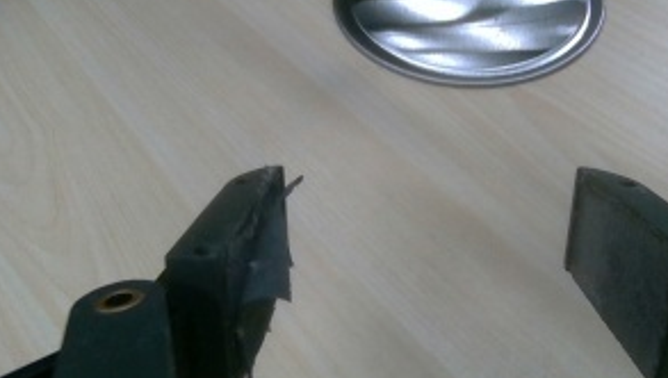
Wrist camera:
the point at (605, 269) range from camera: 3.3 in
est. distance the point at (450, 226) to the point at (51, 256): 6.1 in
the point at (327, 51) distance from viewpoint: 9.9 in
